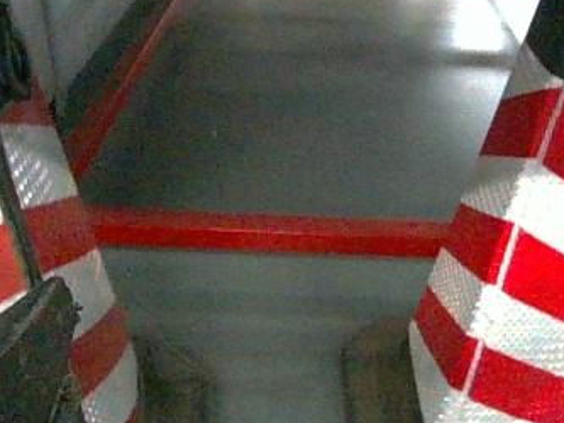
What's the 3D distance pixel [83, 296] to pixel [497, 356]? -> 0.389 m.
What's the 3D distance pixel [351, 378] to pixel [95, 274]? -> 0.390 m.
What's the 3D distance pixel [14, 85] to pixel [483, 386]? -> 0.506 m.
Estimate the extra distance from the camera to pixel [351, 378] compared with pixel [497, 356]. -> 0.246 m.
